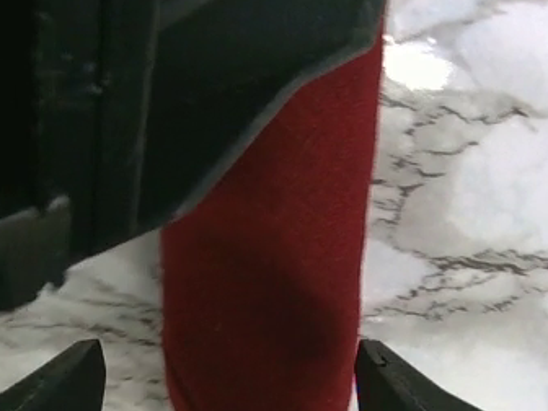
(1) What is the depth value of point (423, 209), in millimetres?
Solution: 200mm
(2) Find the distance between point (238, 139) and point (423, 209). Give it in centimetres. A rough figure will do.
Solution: 12cm
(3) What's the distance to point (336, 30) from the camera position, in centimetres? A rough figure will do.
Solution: 10cm
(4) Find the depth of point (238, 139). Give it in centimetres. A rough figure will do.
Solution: 9cm
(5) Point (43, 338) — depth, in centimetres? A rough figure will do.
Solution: 19cm
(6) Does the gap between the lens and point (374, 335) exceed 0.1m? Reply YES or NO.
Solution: YES
